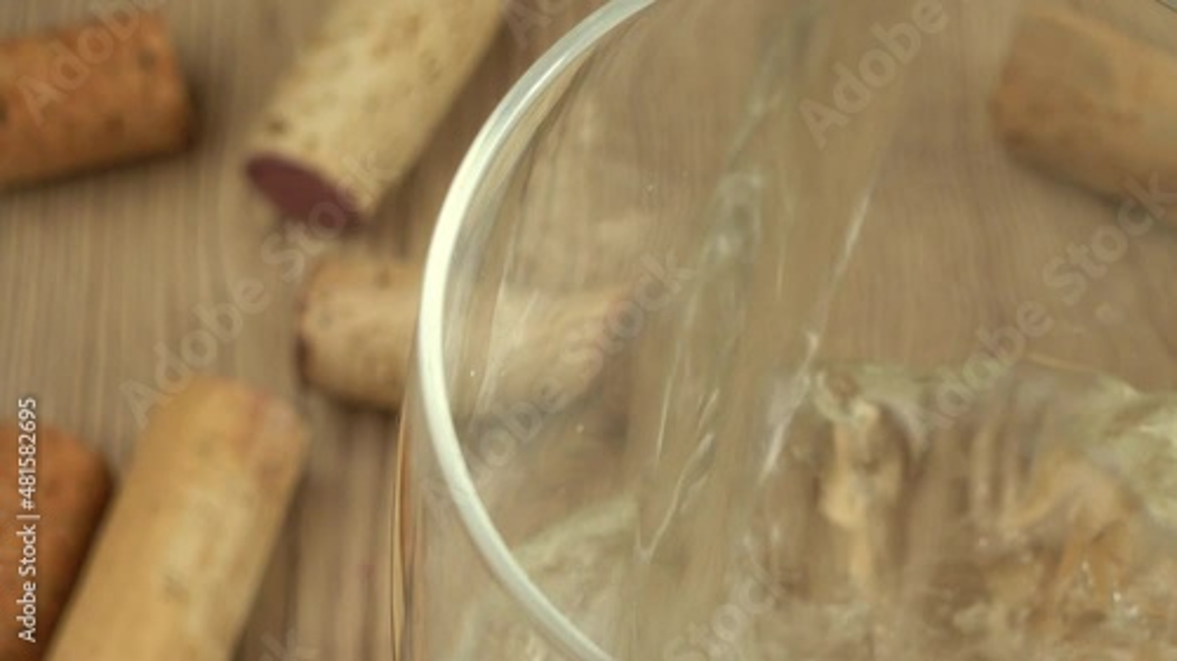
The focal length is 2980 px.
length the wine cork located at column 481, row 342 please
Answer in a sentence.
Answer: End to end, the wine cork located at column 481, row 342 spans about 5 cm.
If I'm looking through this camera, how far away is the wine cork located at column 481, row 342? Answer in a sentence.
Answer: The distance from the camera to the wine cork located at column 481, row 342 is 41 cm.
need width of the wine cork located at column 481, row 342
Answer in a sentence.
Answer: For the wine cork located at column 481, row 342, the width is 2 cm.
